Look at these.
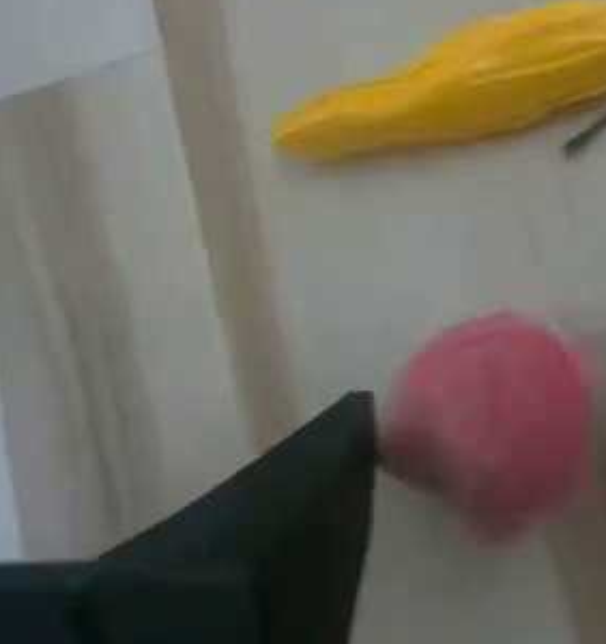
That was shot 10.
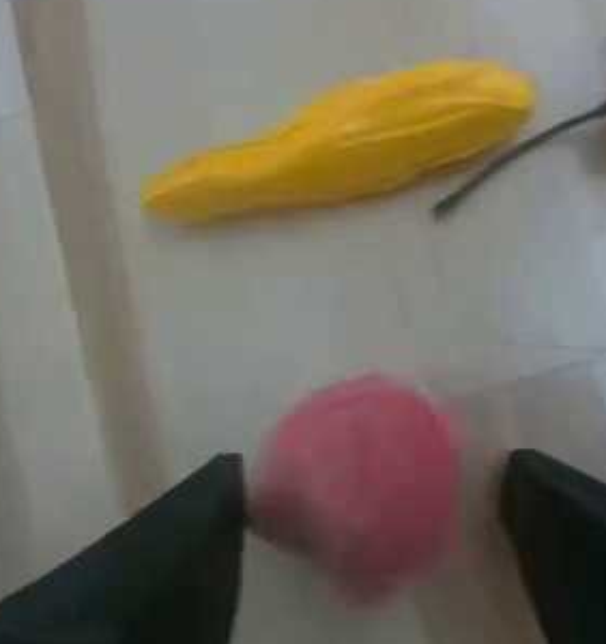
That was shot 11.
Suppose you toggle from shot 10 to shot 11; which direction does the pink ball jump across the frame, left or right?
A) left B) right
A) left
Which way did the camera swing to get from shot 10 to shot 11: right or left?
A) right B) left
A) right
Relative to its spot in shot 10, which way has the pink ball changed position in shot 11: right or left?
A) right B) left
B) left
